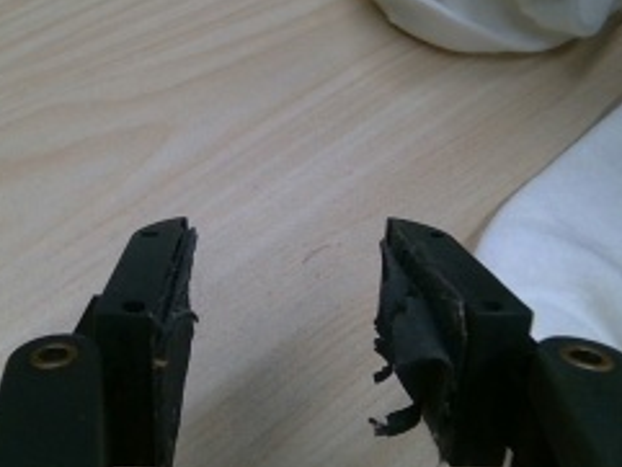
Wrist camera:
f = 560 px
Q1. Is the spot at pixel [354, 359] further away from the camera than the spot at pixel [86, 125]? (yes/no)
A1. no

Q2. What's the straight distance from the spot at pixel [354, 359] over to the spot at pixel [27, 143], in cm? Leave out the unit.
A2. 11.0

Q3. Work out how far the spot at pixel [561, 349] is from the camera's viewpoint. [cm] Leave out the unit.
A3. 7.4

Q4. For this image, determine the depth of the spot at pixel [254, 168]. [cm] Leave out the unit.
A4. 16.0

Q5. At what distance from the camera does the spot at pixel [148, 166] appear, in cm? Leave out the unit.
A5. 15.5

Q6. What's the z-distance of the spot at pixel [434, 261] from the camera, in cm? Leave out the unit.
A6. 8.8

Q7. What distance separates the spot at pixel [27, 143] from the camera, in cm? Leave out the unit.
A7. 15.3

